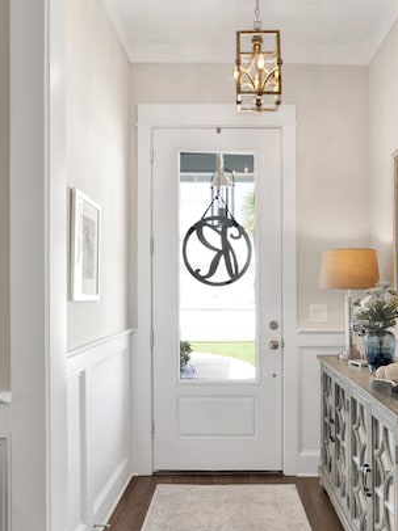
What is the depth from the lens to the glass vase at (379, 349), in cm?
253.5
